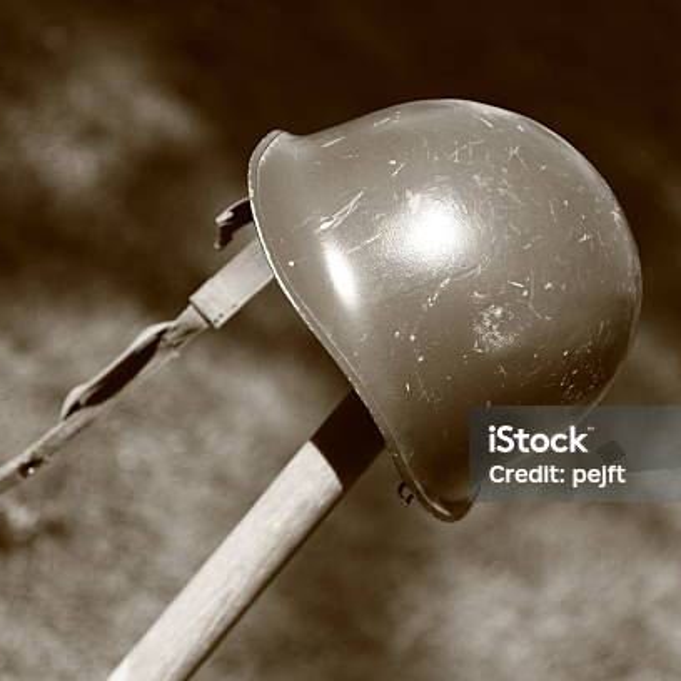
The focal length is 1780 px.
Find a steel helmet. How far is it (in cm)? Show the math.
Location: (449, 271)
Edges: (279, 131), (593, 401)
Span in the image = √((593 - 279)² + (401 - 131)²) = 414 px
True span ≈ 24.6 cm
Depth = focal length × true span / span in the image = 1780 × 24.6 / 414 = 105.8 cm
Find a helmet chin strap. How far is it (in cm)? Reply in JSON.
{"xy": [147, 353], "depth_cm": 110.6}
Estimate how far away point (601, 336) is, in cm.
108.2
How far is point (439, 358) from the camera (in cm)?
104.6
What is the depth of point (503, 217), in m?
1.05
